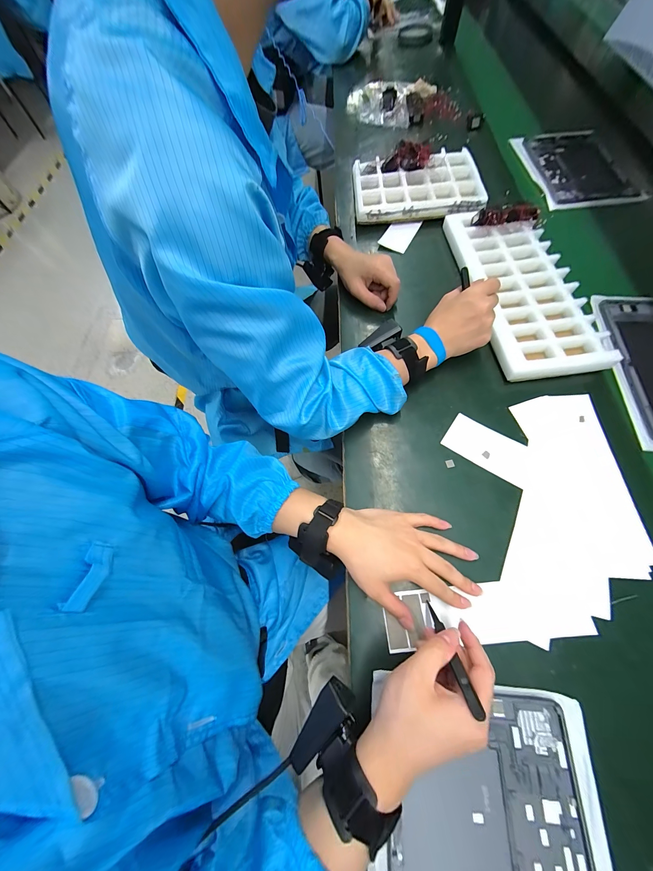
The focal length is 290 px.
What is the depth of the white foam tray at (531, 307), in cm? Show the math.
Edge pixels: (470, 211), (540, 379)
True size ≈ 31.0 cm
Apparent size = √((540 − 470)² + (379 − 211)²) = 182 px
Depth = focal length × true size / apparent size = 290 × 31.0 / 182 = 49.4 cm
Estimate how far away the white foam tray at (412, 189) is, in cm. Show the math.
Edge pixels: (353, 195), (481, 179)
True size ≈ 27.4 cm
Apparent size = √((481 − 353)² + (195 − 179)²) = 129 px
Depth = focal length × true size / apparent size = 290 × 27.4 / 129 = 61.6 cm
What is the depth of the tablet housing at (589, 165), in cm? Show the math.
Edge pixels: (524, 141), (641, 196)
True size ≈ 29.4 cm
Apparent size = √((641 − 524)² + (196 − 141)²) = 129 px
Depth = focal length × true size / apparent size = 290 × 29.4 / 129 = 66.1 cm
